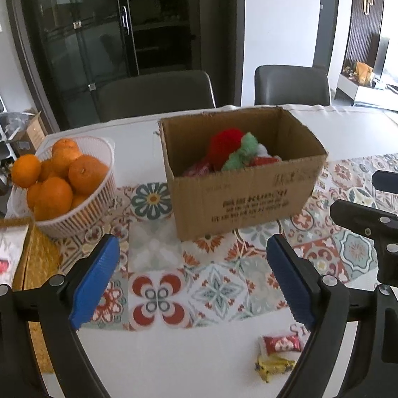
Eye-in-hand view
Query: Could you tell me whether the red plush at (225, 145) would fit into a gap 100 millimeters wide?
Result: yes
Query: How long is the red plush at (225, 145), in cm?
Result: about 7.5 centimeters
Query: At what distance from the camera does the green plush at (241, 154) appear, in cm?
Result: about 31.9 centimeters
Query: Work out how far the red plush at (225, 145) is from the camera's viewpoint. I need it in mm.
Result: about 335 millimeters
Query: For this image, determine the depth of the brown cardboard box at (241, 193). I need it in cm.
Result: about 28.9 centimeters
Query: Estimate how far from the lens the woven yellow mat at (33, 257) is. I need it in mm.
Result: about 257 millimeters
